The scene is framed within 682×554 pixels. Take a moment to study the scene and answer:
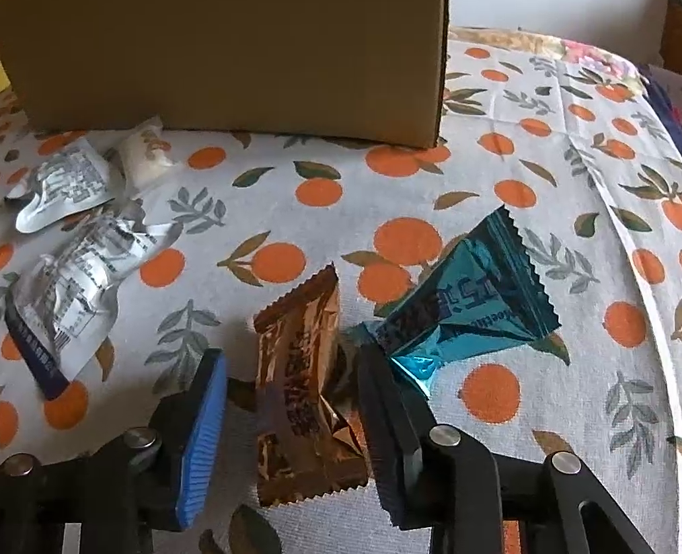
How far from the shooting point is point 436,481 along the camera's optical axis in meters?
0.072

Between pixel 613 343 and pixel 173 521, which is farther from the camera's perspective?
pixel 613 343

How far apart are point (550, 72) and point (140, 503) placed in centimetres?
35.2

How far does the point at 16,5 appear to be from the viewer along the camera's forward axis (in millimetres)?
154

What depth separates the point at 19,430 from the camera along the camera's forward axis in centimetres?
11.0

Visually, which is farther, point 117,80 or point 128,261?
point 117,80

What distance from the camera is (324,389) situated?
0.334 feet

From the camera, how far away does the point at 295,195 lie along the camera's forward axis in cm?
18.3

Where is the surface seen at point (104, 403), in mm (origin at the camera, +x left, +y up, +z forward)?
(80, -45, 121)

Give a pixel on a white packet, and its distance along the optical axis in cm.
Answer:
(146, 158), 18.6 cm

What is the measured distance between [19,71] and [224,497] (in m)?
0.299

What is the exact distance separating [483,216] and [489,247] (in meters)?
0.073

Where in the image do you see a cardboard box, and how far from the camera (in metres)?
(234, 23), 0.162 metres

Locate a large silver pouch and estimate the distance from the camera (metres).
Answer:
(72, 292), 0.132 metres

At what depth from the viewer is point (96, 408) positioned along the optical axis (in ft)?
0.392

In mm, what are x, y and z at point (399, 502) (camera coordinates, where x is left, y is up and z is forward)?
(-12, -42, 69)

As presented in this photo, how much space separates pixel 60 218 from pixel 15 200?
0.041m

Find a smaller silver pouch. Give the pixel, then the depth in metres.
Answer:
(66, 188), 0.177 metres

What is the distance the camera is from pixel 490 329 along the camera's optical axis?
0.103 m

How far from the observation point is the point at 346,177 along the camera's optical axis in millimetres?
190

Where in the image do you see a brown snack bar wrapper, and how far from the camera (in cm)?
[301,386], 10.3 cm

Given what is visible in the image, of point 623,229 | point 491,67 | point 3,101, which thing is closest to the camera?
point 623,229

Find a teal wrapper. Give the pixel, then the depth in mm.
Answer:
[463,306], 106 mm
